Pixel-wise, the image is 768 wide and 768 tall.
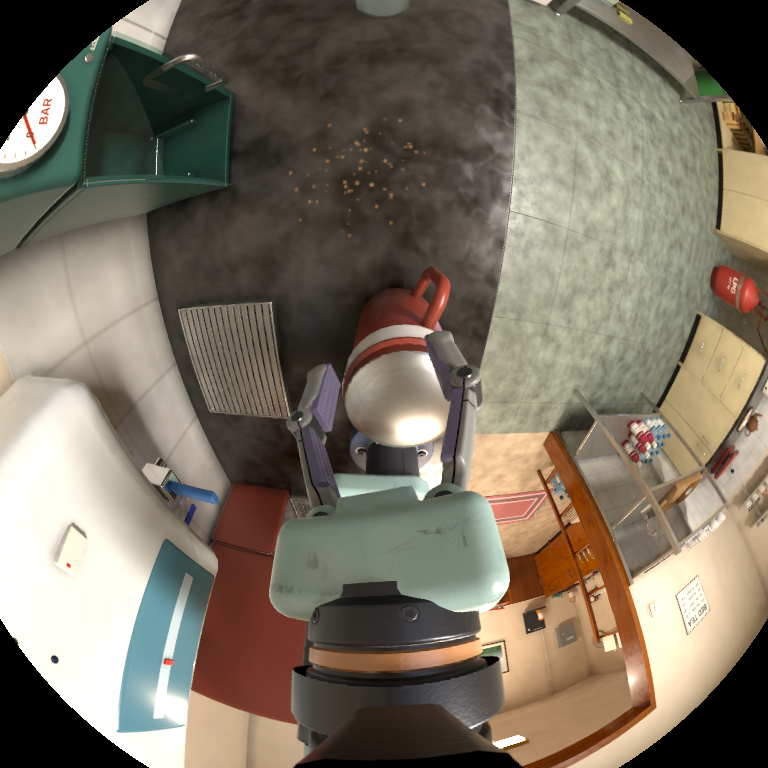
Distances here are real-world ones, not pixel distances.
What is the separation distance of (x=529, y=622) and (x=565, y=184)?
190.80 inches

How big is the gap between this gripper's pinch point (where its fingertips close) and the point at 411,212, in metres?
0.315

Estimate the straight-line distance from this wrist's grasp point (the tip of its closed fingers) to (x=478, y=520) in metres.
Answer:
0.090

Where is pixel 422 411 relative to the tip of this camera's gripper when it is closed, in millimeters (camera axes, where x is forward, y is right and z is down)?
(117, 37, 29)

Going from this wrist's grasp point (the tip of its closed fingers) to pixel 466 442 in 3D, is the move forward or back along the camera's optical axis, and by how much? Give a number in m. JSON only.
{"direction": "back", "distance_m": 0.052}

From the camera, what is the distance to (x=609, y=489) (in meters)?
1.283

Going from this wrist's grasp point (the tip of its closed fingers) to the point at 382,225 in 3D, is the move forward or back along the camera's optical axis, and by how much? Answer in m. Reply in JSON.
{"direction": "forward", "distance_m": 0.212}

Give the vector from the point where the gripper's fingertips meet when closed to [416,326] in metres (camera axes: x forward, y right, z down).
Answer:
(0.126, 0.033, -0.051)

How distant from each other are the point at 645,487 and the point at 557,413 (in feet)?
2.936

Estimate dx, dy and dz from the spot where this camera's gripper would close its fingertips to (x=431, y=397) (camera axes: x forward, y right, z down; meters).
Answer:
(0.108, 0.043, 0.016)

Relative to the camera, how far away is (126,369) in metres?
0.322

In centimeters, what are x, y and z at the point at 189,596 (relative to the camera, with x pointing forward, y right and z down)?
(19.4, -23.4, 25.6)

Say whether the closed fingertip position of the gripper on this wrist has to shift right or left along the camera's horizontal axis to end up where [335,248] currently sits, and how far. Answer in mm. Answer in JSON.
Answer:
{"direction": "left", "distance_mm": 70}

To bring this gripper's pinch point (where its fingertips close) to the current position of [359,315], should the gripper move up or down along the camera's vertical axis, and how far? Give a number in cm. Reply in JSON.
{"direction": "up", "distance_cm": 10.5}

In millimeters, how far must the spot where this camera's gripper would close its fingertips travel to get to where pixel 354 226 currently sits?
310

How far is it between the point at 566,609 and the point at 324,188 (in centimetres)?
522.6

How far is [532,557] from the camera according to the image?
3362mm

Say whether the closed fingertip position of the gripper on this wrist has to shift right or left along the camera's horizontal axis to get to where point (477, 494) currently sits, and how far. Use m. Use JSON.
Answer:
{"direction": "right", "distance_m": 0.022}

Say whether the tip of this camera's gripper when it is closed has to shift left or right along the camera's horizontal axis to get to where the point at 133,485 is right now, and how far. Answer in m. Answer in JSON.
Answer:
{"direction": "left", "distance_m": 0.229}

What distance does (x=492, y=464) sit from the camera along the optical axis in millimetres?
1957
